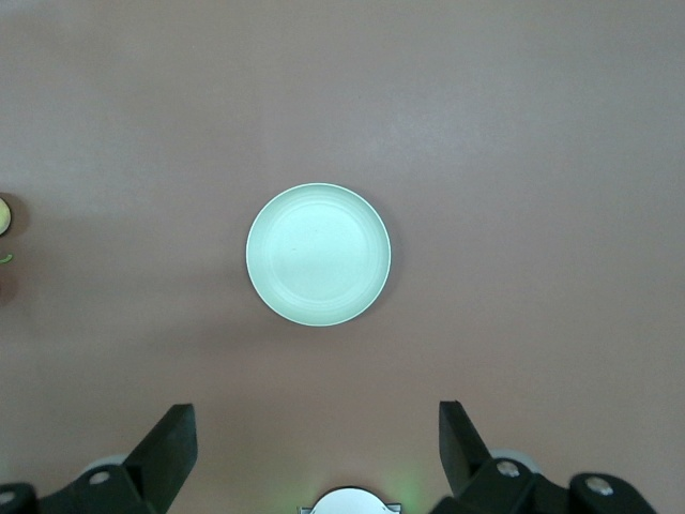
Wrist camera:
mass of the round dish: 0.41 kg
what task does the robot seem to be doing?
maybe putting something on a plate, but it's not clear
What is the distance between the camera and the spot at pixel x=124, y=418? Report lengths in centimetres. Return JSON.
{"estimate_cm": 71.0}
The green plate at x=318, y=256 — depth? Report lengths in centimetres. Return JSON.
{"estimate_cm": 65.5}
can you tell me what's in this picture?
a pale green round plate sits on a plain brownish-grey surface, with dark gripper parts at the bottom and bits of other objects peeking in at the left edge.
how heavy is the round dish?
the round dish has a mass of 0.41 kg.
